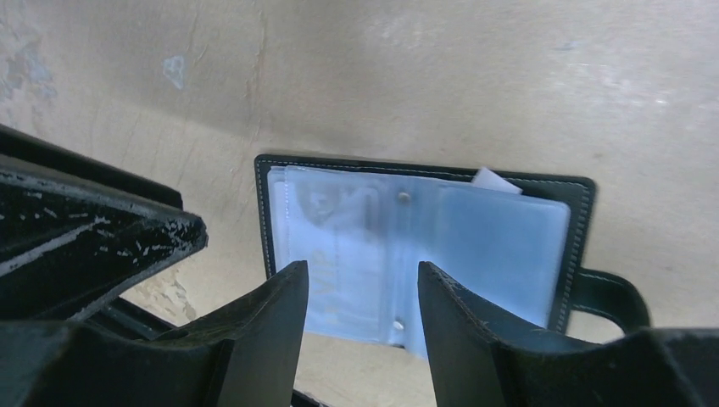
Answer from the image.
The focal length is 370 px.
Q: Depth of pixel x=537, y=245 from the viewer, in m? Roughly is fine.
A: 0.15 m.
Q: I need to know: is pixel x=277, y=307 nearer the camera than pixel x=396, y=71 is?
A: Yes.
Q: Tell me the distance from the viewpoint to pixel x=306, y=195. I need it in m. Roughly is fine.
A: 0.18 m.
